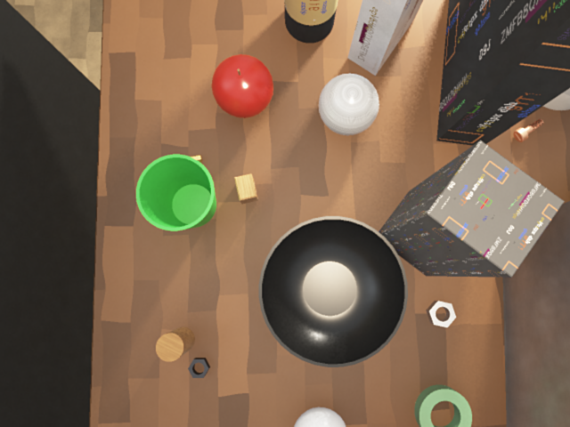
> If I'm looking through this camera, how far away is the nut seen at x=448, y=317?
The nut seen at x=448, y=317 appears at a camera distance of 488 millimeters.
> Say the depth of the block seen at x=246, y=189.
Measured from the camera, the block seen at x=246, y=189 is 492 millimeters away.
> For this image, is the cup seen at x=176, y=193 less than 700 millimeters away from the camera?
yes
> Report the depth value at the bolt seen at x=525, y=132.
From the viewpoint of this photo, the bolt seen at x=525, y=132 is 509 millimeters away.
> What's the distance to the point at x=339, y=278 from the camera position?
Relative to the camera, the point at x=339, y=278 sits at a depth of 502 millimeters.
